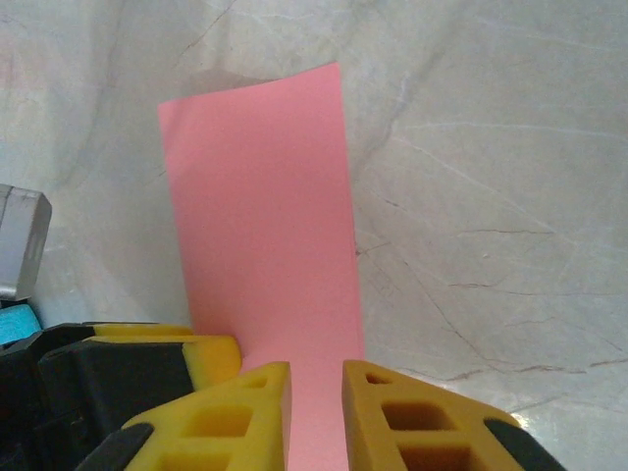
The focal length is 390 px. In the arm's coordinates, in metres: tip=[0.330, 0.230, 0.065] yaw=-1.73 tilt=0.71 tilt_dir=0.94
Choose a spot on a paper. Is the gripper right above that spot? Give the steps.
Paper: at (265, 215)
Spot straight below the gripper: (407, 318)
Error right in the picture ≈ -0.066 m
Error up in the picture ≈ 0.032 m
Picture right, in the arm's axes = (cos(yaw), sin(yaw)) = (cos(-1.73), sin(-1.73)) = (-0.159, -0.987)
Picture up, in the arm's axes = (-sin(yaw), cos(yaw)) = (0.987, -0.159)
Move = error right * picture right + error up * picture up = -0.066 * (-0.159, -0.987) + 0.032 * (0.987, -0.159) = (0.042, 0.060) m
New position = tip + move = (0.330, 0.230) + (0.042, 0.060) = (0.372, 0.290) m
Distance to move = sqrt(0.042^2 + 0.060^2) = 0.073 m
Lined up (within 0.02 m)? 0.073 >= 0.02, so no
